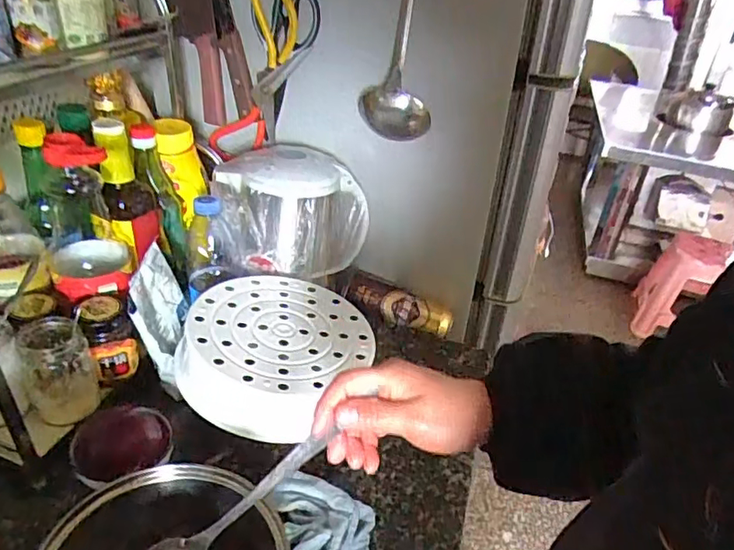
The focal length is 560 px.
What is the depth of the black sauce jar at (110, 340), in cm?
63.8
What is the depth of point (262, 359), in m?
0.63
